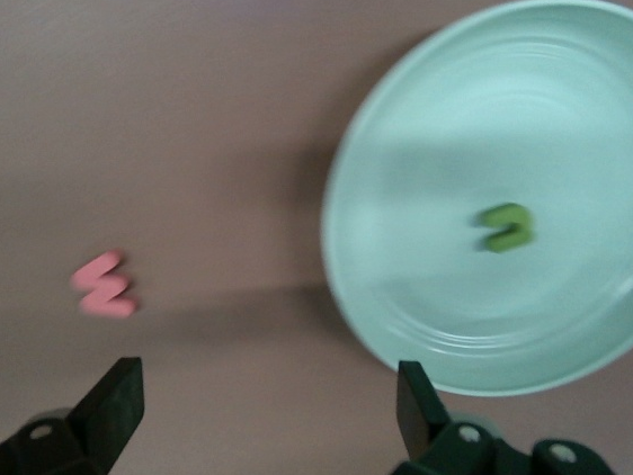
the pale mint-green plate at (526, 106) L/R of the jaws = right
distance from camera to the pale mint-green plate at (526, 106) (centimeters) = 21
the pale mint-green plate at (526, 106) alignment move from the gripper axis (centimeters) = 12 to the right, 11 up
